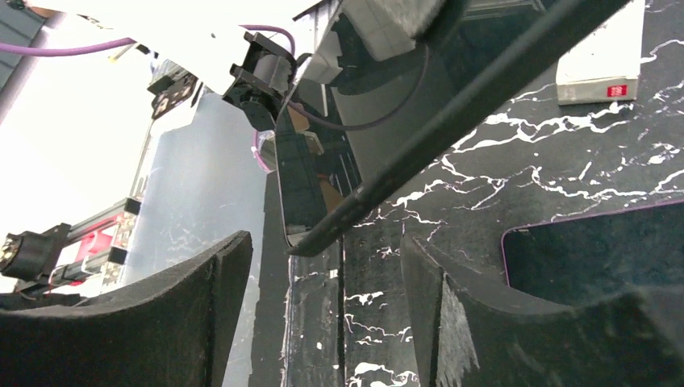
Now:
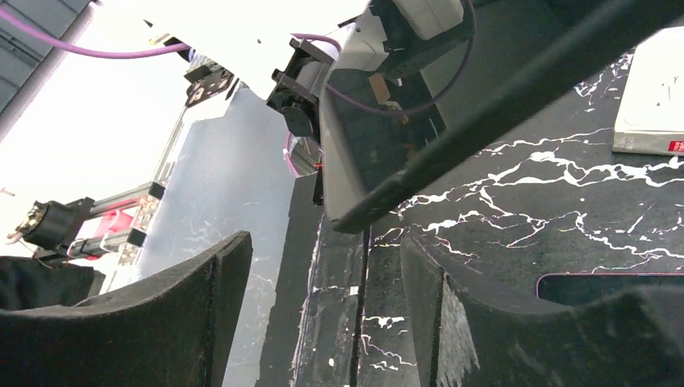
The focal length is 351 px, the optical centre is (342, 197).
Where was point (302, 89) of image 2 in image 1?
[261, 84]
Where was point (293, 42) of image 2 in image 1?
[247, 36]
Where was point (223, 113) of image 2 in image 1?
[190, 121]
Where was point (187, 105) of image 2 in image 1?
[153, 117]
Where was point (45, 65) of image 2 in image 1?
[3, 96]
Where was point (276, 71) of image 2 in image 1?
[233, 66]
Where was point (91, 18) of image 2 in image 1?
[45, 42]
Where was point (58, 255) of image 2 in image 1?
[40, 285]
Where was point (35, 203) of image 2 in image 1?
[9, 236]
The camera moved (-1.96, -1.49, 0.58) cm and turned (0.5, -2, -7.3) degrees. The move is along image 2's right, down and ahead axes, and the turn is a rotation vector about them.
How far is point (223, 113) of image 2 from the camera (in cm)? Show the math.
Same point in image 1: (190, 121)
Lens distortion: small
Corrected for the turn = (190, 121) rotated by (-0.5, 2, 7.3) degrees = (215, 108)
Shift in x = 215 − 223 = -8 px, too small to triangulate
Estimated depth ≈ 76.5 cm
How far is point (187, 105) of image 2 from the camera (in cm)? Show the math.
Same point in image 1: (153, 117)
Lens distortion: small
Corrected for the turn = (153, 117) rotated by (-0.5, 2, 7.3) degrees = (180, 99)
Shift in x = 180 − 187 = -7 px, too small to triangulate
Estimated depth ≈ 85.1 cm
